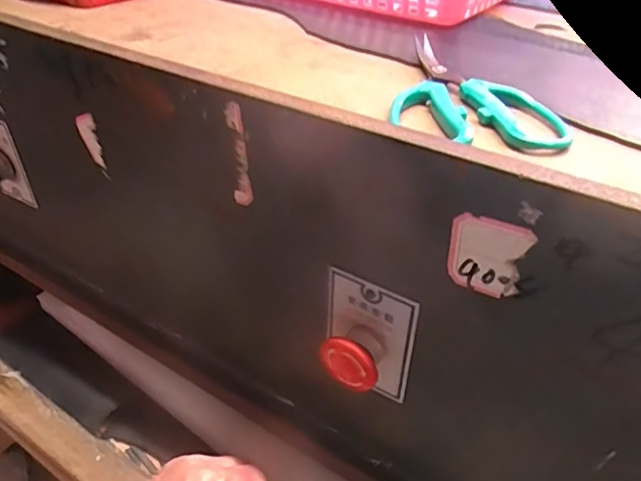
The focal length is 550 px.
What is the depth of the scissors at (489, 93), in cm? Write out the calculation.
Opposite edges: (403, 90), (568, 148)
Physical size across the line of sight: about 10.9 cm
Apparent size = sqrt((568 - 403)^2 + (148 - 90)^2) = 175 px
Depth = focal length * physical size / apparent size = 550 * 10.9 / 175 = 34.3 cm
